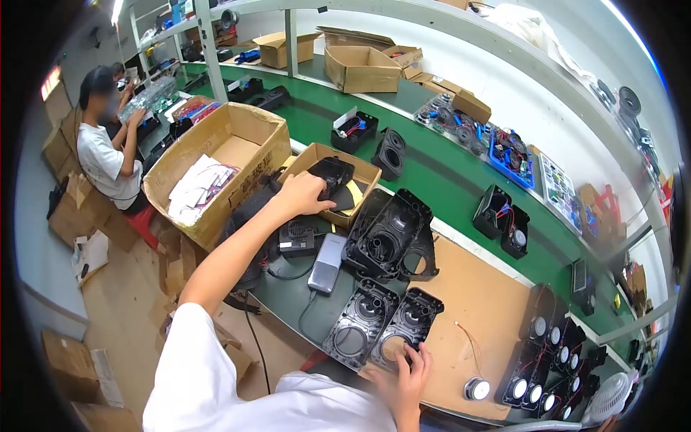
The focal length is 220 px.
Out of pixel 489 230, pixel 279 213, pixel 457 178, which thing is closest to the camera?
pixel 279 213

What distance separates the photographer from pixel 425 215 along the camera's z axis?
18.48 inches

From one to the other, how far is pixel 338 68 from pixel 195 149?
691mm

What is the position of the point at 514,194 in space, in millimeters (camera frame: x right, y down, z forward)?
(631, -87, 684)

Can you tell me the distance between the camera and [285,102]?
79.9 cm

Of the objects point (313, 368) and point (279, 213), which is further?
point (313, 368)

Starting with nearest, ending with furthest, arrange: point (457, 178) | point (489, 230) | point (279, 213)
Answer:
point (279, 213) → point (489, 230) → point (457, 178)

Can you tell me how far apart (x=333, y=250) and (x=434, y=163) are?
0.437m

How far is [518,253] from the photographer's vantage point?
53.9 centimetres

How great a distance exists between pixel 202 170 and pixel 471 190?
84.2cm

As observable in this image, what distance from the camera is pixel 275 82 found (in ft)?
3.685

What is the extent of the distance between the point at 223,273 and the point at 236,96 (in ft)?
3.079

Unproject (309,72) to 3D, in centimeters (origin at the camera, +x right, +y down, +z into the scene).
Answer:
(-27.9, -94.9, 119.6)

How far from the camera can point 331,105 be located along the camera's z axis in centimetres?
98.9

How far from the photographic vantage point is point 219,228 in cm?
45.8

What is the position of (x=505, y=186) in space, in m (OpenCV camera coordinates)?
(0.598, -0.122, 0.703)

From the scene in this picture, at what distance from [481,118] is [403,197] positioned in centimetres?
76.3

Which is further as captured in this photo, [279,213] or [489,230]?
[489,230]

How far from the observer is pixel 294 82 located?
1.055 m

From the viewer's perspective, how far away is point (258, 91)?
90.4 cm

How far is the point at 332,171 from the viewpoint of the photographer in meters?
0.587

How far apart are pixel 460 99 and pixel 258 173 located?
903 mm

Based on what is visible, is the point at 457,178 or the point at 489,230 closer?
the point at 489,230
